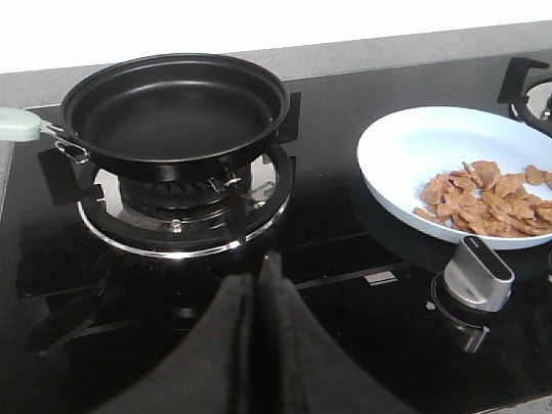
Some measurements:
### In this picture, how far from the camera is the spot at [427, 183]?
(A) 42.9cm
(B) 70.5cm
(A)

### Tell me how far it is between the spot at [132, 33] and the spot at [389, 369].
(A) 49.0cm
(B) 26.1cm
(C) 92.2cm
(A)

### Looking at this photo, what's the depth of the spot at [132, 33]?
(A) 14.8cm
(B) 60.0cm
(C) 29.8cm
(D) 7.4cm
(B)

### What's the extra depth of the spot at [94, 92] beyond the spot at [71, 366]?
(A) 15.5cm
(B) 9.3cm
(B)

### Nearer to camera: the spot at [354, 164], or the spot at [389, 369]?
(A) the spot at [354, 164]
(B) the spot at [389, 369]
(B)

